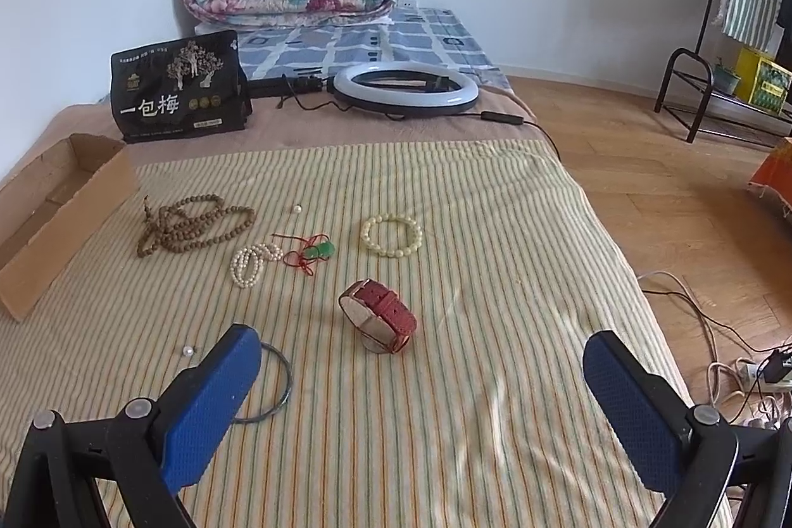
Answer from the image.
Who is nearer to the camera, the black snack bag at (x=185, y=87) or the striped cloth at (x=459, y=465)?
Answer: striped cloth
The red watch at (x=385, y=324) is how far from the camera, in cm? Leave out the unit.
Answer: 26.0
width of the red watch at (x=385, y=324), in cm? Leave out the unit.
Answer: 5.7
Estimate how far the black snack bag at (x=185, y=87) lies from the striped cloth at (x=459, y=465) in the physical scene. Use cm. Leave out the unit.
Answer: 59.4
